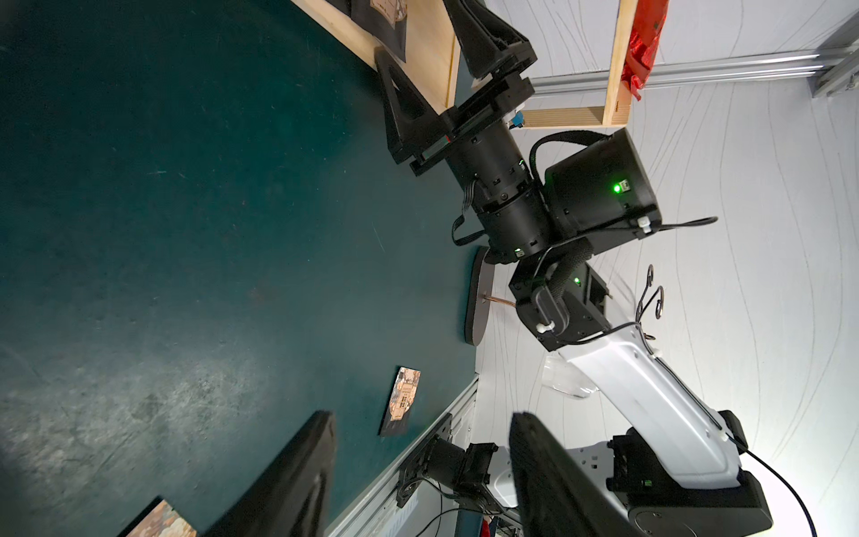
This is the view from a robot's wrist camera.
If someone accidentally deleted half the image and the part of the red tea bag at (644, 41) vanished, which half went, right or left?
right
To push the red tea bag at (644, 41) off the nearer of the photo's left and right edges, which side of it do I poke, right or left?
left
